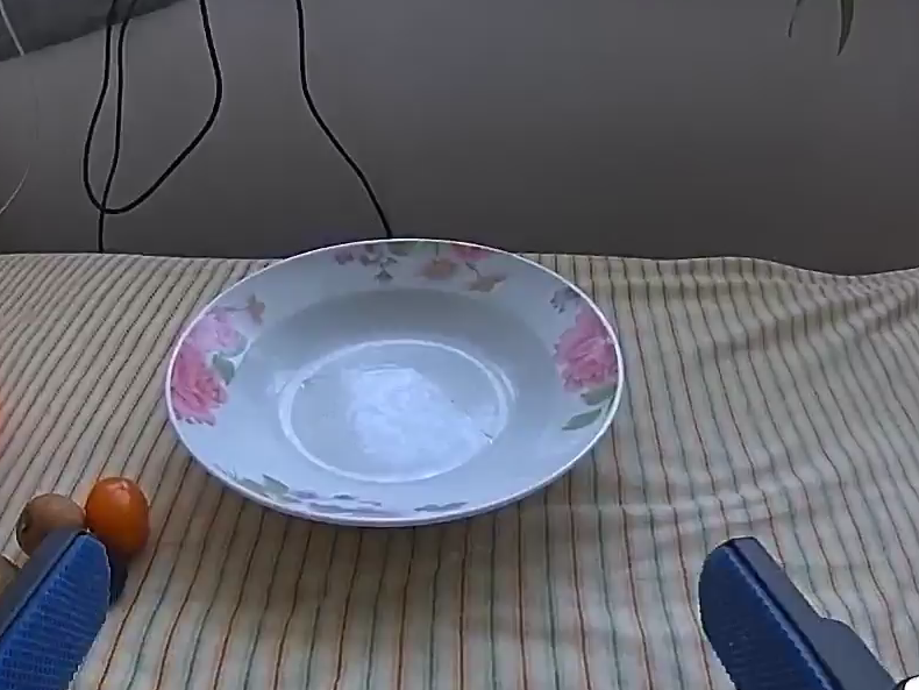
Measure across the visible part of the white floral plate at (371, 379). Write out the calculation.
Actual size ~ 17.4 cm
Edges: (165, 382), (620, 382)
Size in pixels = 620 - 165 = 455 px
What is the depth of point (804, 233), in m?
0.510
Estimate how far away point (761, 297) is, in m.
0.345
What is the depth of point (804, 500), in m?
0.237
